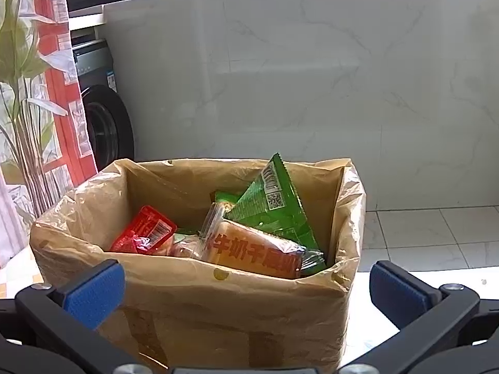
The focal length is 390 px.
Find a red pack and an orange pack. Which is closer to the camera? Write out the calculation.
Red pack: pixel (145, 231), depth ≈ 43.1 cm
Orange pack: pixel (256, 254), depth ≈ 32.2 cm
Compare the depths: 32.2 < 43.1
Closer to the camera: orange pack
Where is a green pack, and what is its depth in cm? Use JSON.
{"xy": [274, 205], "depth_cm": 37.9}
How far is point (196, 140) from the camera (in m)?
1.625
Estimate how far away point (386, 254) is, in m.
1.362
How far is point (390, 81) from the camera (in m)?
1.395
